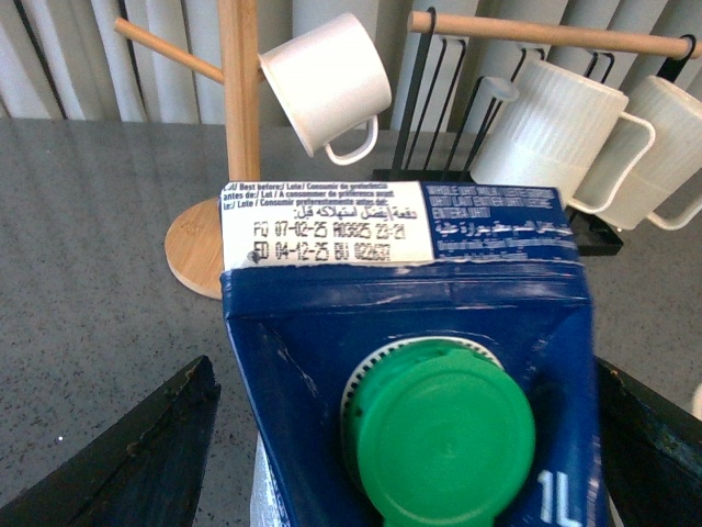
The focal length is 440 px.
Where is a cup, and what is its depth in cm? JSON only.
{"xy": [327, 79], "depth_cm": 26.0}
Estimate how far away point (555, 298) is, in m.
0.073
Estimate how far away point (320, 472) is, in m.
0.067
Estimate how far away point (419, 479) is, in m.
0.064
